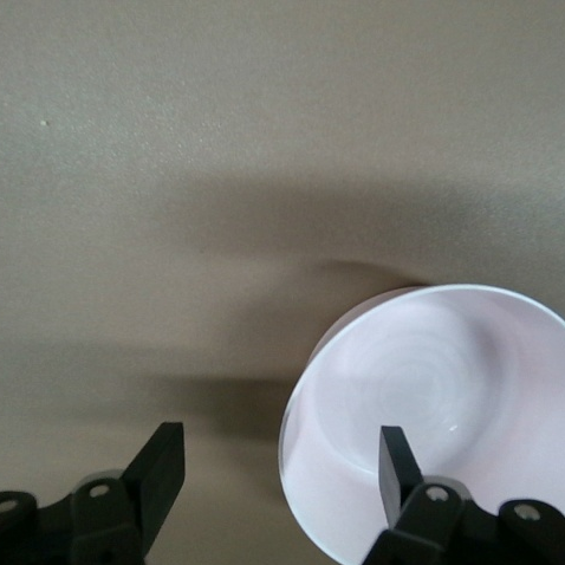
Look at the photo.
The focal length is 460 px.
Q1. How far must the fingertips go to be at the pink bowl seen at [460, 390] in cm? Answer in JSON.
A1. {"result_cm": 8.8}

